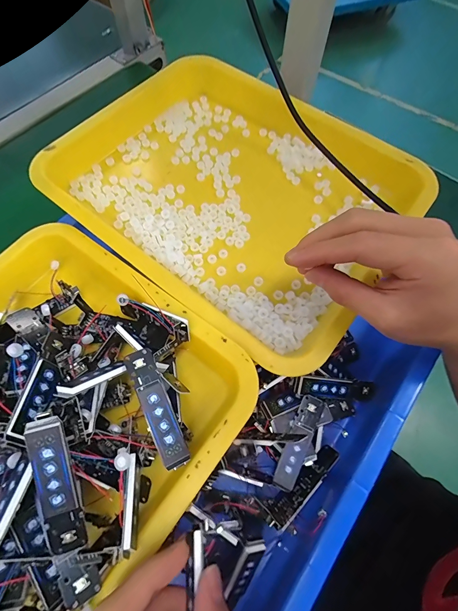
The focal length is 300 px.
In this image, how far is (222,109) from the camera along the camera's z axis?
359 mm

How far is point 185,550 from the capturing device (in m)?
0.161

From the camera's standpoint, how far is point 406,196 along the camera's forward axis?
0.976 ft

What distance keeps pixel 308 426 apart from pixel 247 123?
1.105 ft

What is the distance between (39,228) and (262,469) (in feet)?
0.999

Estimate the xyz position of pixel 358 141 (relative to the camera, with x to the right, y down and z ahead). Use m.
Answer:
(0.133, -0.170, 0.306)

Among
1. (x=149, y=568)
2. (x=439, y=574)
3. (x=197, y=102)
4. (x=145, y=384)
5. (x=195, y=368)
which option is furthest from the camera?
(x=197, y=102)

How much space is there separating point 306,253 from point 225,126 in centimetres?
24.6

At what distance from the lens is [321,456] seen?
259mm

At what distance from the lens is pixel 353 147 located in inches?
12.22

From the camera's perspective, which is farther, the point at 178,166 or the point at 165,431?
the point at 178,166

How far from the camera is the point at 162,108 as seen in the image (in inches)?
13.98

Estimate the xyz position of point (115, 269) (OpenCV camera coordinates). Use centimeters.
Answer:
(-9.7, -3.1, 25.4)

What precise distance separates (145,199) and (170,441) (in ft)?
0.768

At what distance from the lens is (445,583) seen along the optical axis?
0.257 m

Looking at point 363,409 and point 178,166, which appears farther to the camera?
point 178,166

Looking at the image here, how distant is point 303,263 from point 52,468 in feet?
0.608

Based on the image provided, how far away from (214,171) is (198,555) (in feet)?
1.066

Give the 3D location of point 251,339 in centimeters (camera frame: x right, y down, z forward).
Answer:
(1.7, 2.6, 22.8)

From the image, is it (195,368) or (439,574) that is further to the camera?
(439,574)

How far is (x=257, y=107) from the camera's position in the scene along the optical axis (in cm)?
35.0

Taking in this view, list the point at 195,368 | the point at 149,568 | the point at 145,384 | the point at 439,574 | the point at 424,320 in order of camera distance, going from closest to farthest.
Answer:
the point at 149,568 → the point at 424,320 → the point at 145,384 → the point at 195,368 → the point at 439,574

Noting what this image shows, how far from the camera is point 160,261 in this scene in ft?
0.901
